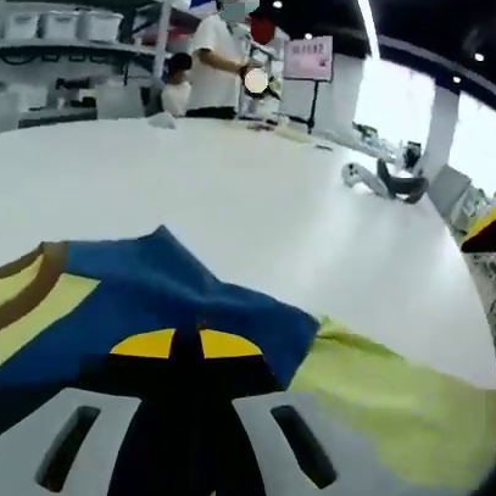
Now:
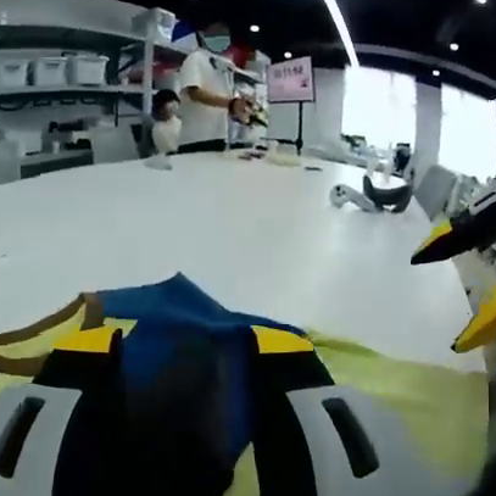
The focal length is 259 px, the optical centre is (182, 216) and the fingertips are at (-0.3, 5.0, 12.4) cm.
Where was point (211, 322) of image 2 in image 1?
[196, 294]
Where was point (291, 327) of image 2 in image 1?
[300, 311]
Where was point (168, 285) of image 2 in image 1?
[149, 242]
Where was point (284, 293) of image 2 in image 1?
[278, 270]
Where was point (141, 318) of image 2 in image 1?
[106, 279]
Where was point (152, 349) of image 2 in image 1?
[115, 321]
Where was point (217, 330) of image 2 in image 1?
[201, 302]
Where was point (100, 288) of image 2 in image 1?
[68, 239]
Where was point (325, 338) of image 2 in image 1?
[339, 329]
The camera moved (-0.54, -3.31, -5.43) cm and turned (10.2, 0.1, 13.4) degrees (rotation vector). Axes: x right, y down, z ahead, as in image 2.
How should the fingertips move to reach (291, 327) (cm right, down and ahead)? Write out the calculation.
Same point in image 1: (300, 311)
Lens distortion: too large to triangulate
Estimated depth ≈ 19.9 cm
Right of the camera ≈ 9.6 cm
Down from the camera ≈ 9.8 cm
Offset = (right, down, depth) − fingertips = (9.6, 9.8, 19.9) − (-0.3, 5.0, 12.4) = (9.9, 4.8, 7.5) cm
Between the fingers? no
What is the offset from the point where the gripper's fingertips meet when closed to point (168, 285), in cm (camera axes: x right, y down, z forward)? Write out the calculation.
Same point in image 1: (149, 242)
Lens distortion: too large to triangulate
Estimated depth ≈ 26.7 cm
Right of the camera ≈ -1.5 cm
Down from the camera ≈ 7.3 cm
Offset = (right, down, depth) − fingertips = (-1.5, 7.3, 26.7) − (-0.3, 5.0, 12.4) = (-1.2, 2.3, 14.3) cm
Between the fingers? no
